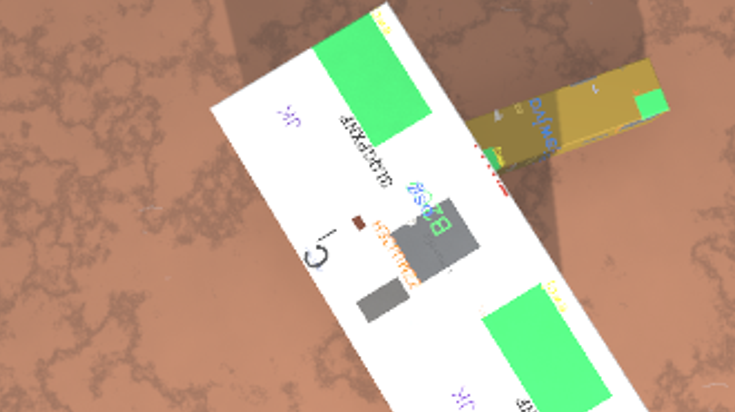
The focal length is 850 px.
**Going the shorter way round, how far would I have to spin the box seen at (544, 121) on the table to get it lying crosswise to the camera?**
19 deg

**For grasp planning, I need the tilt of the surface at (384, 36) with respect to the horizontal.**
0 deg

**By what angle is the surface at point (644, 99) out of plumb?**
90 deg

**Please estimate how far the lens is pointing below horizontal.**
83 deg

